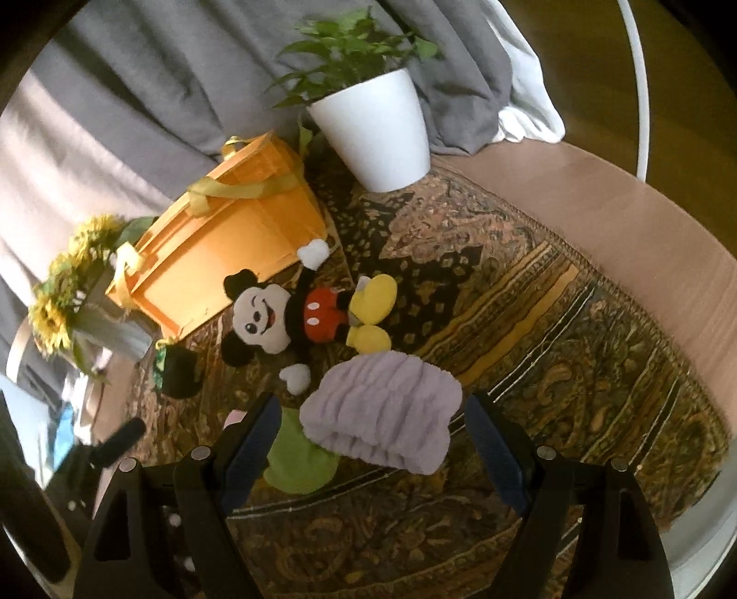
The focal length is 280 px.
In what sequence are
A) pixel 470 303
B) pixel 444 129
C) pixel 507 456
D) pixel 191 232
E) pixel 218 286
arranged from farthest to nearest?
pixel 444 129 > pixel 218 286 > pixel 191 232 > pixel 470 303 > pixel 507 456

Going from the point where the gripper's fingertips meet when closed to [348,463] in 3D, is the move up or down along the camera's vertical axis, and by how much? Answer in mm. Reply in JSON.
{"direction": "down", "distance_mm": 58}

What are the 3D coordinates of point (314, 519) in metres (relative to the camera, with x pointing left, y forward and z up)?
(0.038, 0.148, -0.133)

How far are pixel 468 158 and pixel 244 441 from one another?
41.8 cm

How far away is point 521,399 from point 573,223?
17.9cm

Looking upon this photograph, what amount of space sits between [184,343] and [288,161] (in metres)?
0.284

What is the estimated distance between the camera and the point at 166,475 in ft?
0.193

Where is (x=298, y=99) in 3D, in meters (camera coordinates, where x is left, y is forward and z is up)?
(0.090, 0.261, 0.264)

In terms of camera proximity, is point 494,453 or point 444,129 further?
point 444,129

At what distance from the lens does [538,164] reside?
281 millimetres

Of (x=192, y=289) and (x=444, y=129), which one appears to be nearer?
(x=192, y=289)

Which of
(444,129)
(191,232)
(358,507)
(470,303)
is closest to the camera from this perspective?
(358,507)

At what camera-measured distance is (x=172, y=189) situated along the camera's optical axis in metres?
0.431

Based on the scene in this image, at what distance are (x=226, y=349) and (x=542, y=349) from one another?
0.862 feet

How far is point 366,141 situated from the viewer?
0.295 meters

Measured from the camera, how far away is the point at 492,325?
185 mm

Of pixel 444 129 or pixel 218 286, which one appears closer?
pixel 218 286

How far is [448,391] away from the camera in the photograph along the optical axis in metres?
0.140

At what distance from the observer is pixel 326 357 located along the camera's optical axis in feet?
0.749

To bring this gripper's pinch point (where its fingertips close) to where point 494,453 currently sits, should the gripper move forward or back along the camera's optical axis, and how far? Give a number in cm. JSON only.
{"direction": "back", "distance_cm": 4.9}

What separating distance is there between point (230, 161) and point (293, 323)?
0.322 metres

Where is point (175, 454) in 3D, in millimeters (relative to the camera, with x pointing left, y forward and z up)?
(216, 228, -151)

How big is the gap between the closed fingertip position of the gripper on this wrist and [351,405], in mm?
14

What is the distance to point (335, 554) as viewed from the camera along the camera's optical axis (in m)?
0.129

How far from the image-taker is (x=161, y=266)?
0.268m

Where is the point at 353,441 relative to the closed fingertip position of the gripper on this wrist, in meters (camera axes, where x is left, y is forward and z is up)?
(0.012, 0.021, -0.034)

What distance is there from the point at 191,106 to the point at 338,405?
512 mm
